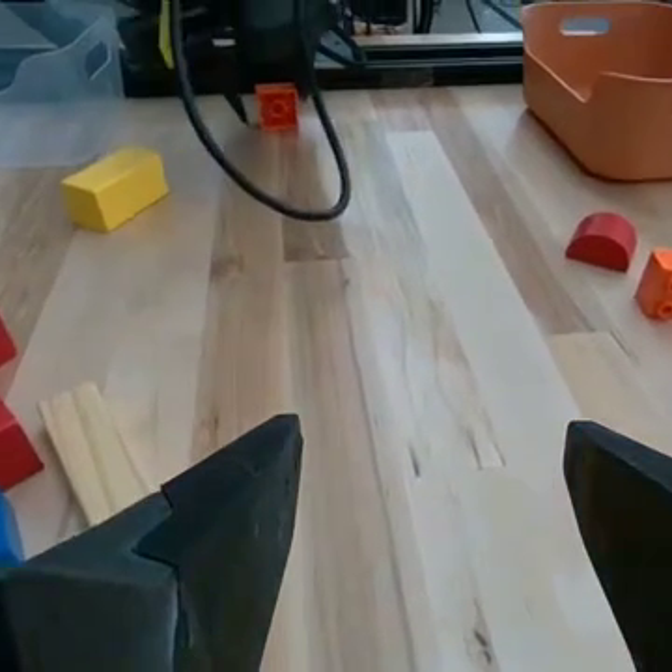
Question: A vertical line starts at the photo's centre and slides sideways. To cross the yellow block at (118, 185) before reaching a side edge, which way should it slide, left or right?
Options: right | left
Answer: left

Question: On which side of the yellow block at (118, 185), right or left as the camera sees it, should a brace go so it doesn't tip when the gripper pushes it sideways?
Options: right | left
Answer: left

